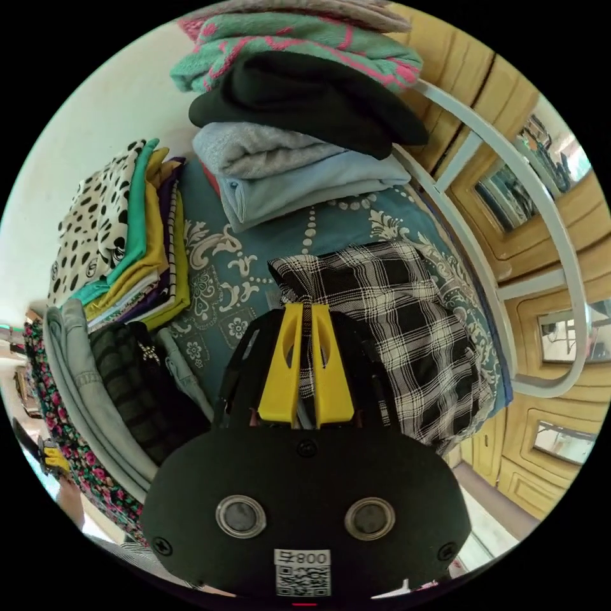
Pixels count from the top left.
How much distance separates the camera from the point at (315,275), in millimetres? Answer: 153 mm
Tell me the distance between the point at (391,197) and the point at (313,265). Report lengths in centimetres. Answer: 20.7 cm
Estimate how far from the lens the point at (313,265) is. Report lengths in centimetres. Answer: 15.7 cm
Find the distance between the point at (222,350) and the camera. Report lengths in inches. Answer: 8.4 in
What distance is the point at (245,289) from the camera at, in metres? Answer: 0.220 m
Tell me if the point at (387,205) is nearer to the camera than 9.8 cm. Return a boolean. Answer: false
